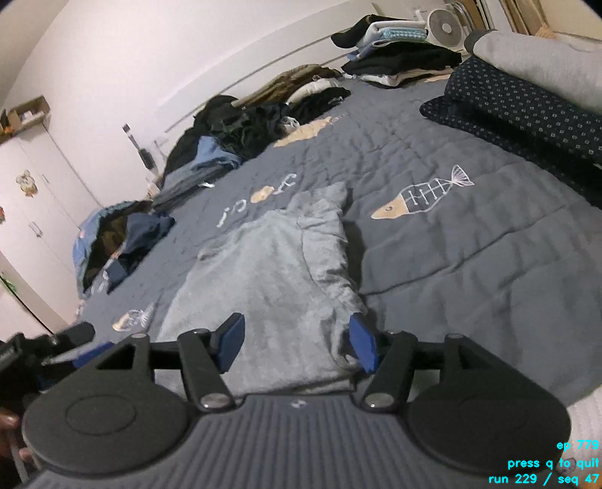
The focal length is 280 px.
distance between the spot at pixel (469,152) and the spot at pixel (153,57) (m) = 2.073
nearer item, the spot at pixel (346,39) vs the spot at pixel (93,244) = spot at pixel (346,39)
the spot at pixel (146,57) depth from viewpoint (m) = 1.407
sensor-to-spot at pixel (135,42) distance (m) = 1.321
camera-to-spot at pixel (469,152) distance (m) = 0.317
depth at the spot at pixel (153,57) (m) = 1.413
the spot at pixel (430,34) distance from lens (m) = 1.114
